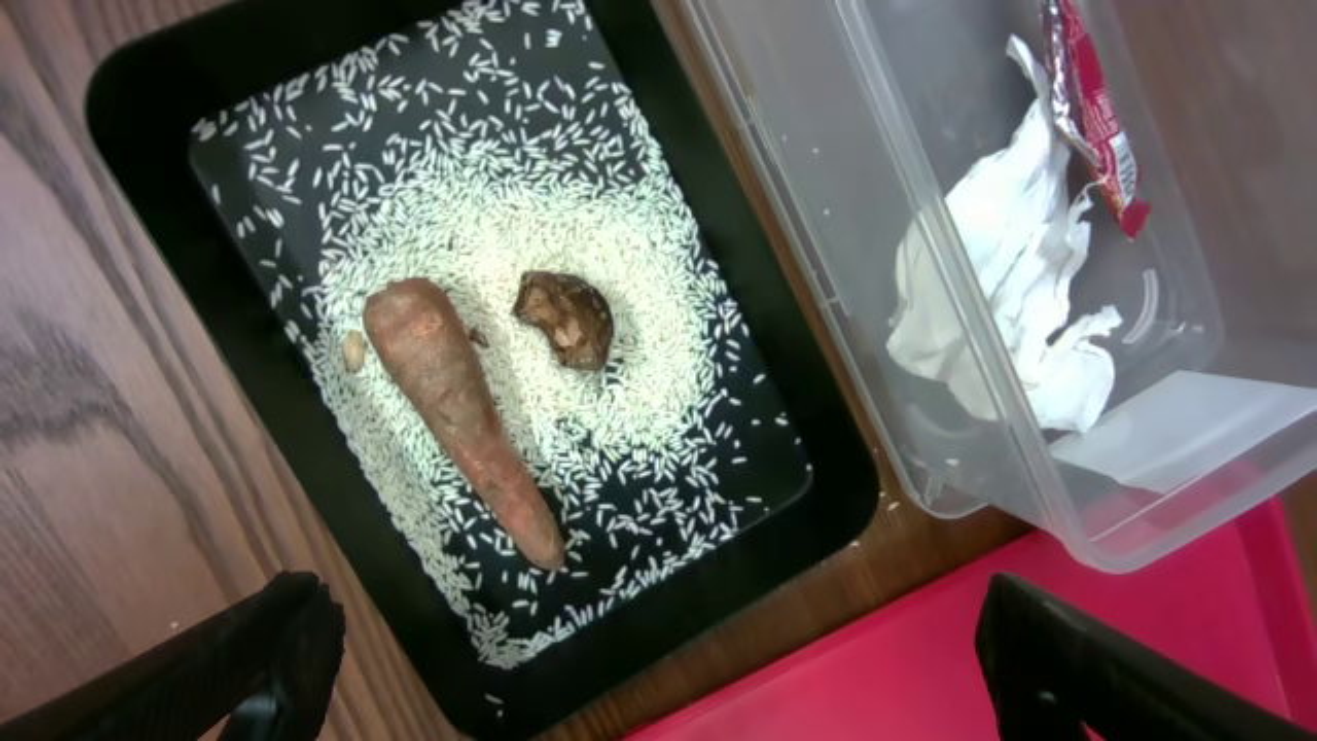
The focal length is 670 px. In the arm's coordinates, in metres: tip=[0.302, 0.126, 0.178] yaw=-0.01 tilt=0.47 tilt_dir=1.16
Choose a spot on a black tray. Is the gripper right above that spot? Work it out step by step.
Black tray: at (143, 153)
Where the gripper would land: (567, 443)
Error right in the image ≈ -0.147 m
Error up in the image ≈ 0.105 m
Image right, in the arm's axes = (cos(yaw), sin(yaw)) = (cos(-0.01), sin(-0.01)) = (1.000, -0.010)
Image up, in the arm's axes = (-sin(yaw), cos(yaw)) = (0.010, 1.000)
Move = error right × image right + error up × image up = -0.147 × (1.000, -0.010) + 0.105 × (0.010, 1.000) = (-0.146, 0.106) m
Goal = tip + move = (0.302, 0.126) + (-0.146, 0.106) = (0.156, 0.232) m
Distance to move = √((-0.146)² + 0.106²) = 0.180 m
Lined up (within 0.02 m)? 0.180 ≥ 0.02, so no
